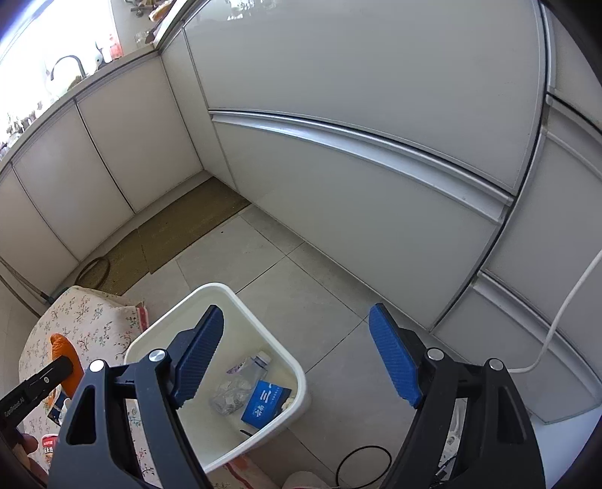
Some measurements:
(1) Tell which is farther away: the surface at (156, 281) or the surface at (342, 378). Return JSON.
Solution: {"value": "surface at (156, 281)"}
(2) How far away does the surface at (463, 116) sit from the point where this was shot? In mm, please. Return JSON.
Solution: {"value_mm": 140}
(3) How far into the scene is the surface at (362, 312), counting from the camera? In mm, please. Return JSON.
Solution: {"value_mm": 532}
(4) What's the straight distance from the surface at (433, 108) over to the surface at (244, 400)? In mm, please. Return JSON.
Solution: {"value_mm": 573}
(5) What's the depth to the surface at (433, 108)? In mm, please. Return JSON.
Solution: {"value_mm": 160}
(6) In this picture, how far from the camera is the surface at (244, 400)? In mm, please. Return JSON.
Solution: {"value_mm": 409}
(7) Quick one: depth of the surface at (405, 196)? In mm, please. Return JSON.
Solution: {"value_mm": 260}
